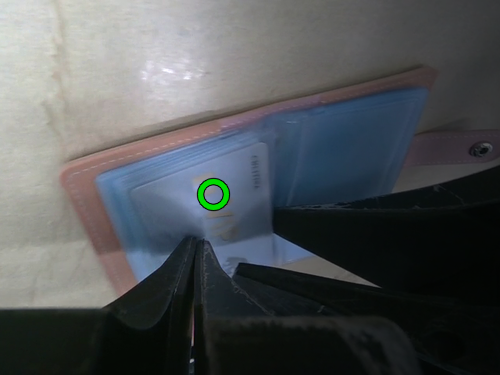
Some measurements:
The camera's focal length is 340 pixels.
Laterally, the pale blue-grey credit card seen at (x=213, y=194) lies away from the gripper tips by 0.8 cm right.
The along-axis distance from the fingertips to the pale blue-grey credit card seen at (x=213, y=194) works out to 1.0 cm.
